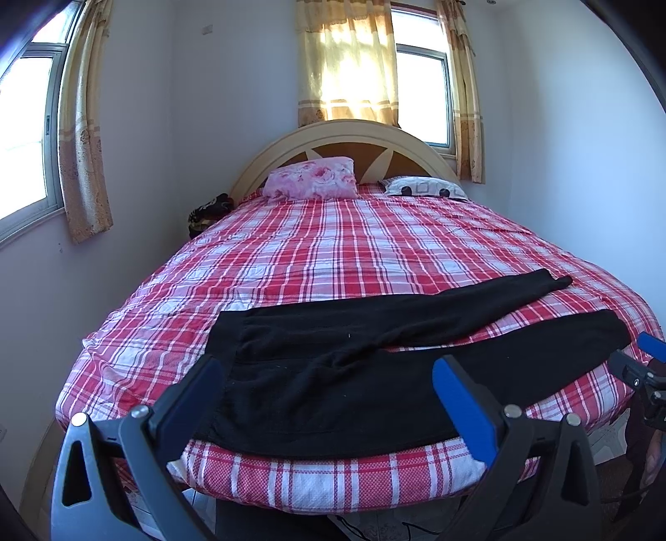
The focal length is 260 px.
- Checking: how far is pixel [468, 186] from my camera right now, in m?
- Maybe 1.776 meters.
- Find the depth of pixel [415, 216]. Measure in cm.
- 102.5 centimeters.
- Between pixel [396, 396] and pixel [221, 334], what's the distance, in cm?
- That's roughly 26.9 centimeters.
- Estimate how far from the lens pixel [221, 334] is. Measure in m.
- 0.368 meters.
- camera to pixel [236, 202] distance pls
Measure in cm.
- Around 181.8 centimeters.
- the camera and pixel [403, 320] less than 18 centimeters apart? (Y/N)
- N
